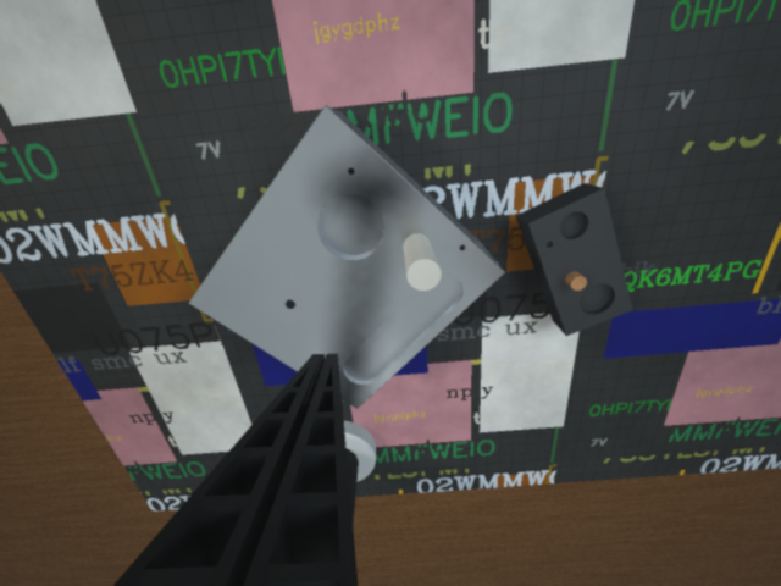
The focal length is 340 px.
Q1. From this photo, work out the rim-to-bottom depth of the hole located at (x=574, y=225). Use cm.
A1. 0.7

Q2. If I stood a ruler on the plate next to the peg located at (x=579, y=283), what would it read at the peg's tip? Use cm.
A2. 1.0

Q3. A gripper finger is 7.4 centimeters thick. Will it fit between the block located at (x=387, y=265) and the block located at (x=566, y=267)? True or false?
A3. false

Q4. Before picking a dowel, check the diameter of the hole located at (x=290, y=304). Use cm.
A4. 0.8

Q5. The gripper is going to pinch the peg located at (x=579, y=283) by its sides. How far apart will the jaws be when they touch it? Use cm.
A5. 1.3

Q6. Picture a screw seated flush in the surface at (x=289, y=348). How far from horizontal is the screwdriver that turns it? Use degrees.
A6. 90

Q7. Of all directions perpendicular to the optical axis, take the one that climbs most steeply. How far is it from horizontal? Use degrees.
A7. 25

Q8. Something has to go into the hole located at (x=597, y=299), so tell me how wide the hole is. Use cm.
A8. 3.0

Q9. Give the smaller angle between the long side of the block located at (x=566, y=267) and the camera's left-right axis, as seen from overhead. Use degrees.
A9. 63

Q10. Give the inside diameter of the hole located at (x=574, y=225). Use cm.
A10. 2.2

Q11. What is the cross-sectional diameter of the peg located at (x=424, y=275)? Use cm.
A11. 1.9

